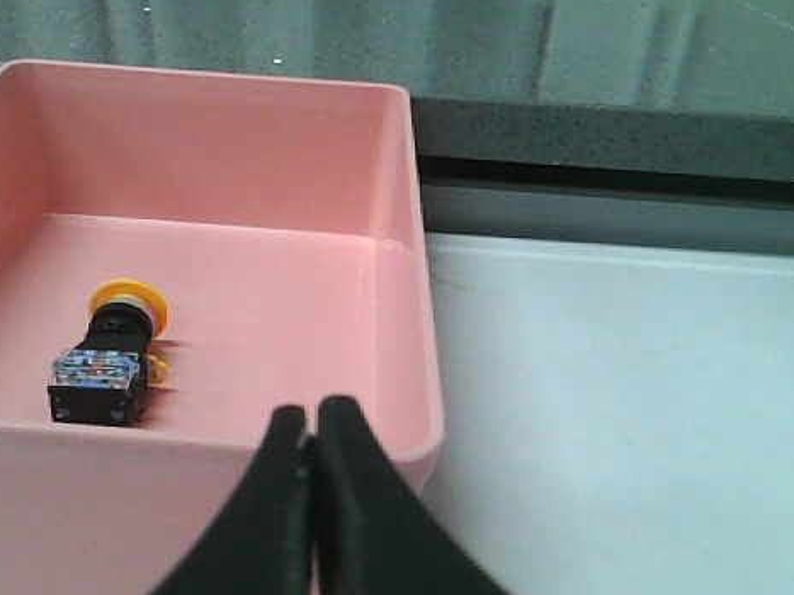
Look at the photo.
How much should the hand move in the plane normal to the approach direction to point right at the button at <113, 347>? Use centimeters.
The gripper should go 9cm left and 11cm down.
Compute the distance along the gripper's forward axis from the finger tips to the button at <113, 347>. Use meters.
Close to 0.24m.
